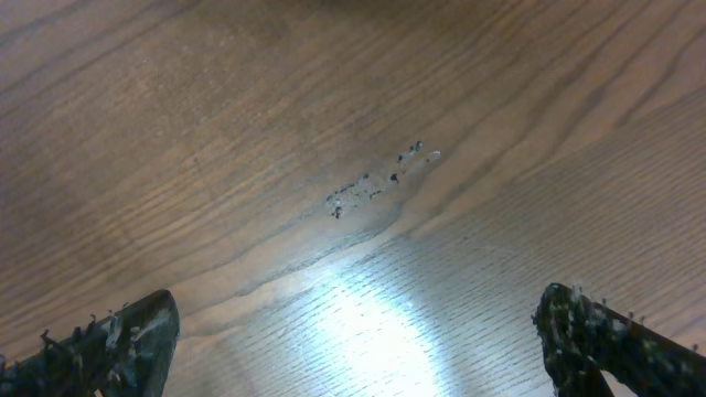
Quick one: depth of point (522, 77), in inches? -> 8.6
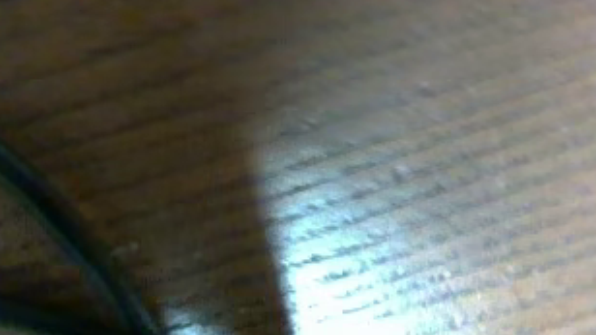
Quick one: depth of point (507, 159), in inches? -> 3.6
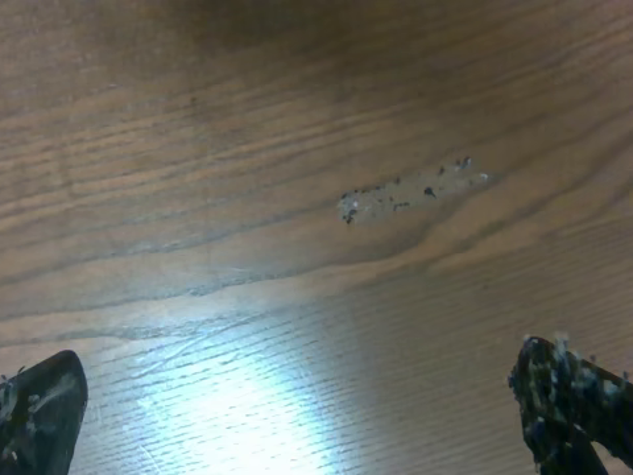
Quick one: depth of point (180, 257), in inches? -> 8.6
